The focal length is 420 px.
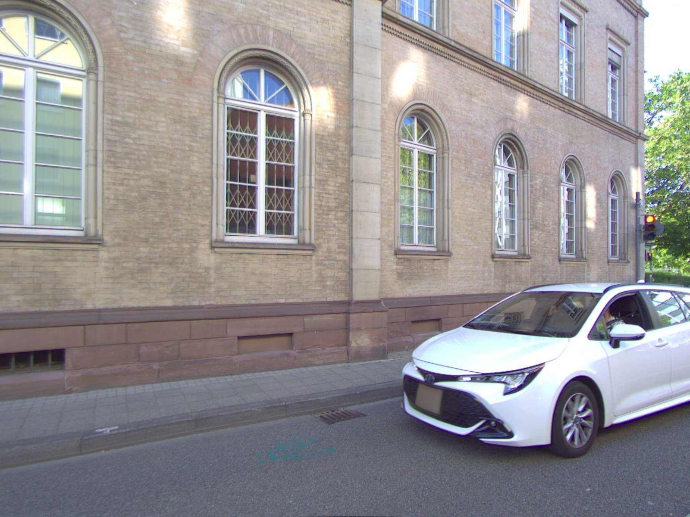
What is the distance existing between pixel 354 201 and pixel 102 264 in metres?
3.68

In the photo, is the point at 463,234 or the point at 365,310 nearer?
the point at 365,310

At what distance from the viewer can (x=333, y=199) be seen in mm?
6869

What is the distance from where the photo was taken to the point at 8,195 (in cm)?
550

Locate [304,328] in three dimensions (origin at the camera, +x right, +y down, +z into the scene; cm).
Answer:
(-62, 104, 655)

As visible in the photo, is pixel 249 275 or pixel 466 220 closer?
pixel 249 275

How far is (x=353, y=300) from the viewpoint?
688cm

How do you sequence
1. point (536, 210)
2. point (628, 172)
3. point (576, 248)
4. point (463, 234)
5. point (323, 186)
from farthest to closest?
point (628, 172)
point (576, 248)
point (536, 210)
point (463, 234)
point (323, 186)

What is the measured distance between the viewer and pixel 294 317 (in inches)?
255

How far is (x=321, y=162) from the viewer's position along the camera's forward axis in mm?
6774

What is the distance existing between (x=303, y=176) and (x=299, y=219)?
0.65m

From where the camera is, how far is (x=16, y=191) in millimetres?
5171

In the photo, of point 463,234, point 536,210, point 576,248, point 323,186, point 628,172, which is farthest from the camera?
point 628,172

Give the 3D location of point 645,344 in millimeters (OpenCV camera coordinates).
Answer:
(2994, 824, 4163)

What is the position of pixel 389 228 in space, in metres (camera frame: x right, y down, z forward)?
(0.83, -0.52, 7.79)

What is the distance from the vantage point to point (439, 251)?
28.1 feet

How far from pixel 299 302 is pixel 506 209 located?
6.57 meters

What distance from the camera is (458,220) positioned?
8.99m

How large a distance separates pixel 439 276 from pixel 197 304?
4834 millimetres

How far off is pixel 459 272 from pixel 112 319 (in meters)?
6.49

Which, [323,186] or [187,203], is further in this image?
[323,186]

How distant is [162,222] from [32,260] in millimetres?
1478

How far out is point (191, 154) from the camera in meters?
5.89
